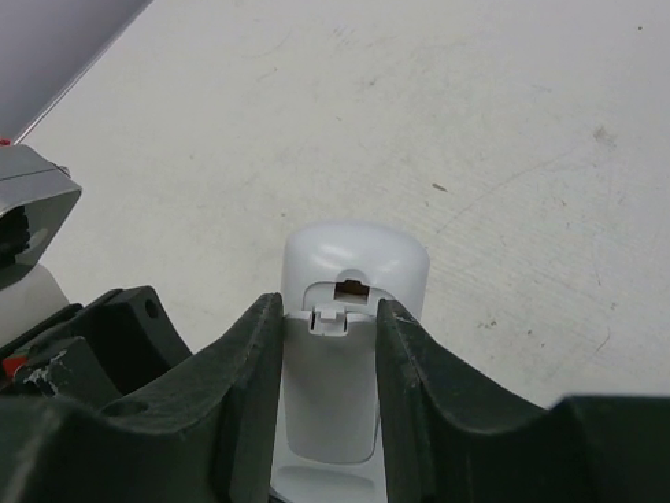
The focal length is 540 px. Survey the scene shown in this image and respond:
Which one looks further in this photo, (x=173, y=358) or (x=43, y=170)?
(x=173, y=358)

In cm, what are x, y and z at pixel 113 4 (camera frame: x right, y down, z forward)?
(-25.6, -28.5, 61.6)

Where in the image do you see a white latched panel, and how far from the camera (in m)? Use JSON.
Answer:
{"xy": [332, 383], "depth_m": 0.160}

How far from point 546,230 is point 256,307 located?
29.9 cm

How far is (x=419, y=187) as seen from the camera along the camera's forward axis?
41.7 centimetres

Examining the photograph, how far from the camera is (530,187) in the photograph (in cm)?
39.7

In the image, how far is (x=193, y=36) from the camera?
547mm

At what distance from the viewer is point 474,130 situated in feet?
1.407

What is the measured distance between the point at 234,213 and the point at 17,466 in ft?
1.365

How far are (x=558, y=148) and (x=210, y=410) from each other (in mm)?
397

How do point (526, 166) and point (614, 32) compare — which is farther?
point (614, 32)

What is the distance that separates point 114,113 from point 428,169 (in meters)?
0.313

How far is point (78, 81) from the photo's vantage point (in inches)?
21.92

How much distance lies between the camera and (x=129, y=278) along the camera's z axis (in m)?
0.433

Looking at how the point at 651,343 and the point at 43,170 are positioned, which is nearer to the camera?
the point at 43,170

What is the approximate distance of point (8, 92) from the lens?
0.566 meters

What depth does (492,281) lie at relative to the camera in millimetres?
372

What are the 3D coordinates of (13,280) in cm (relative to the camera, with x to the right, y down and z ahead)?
(-10.8, 1.0, 18.1)
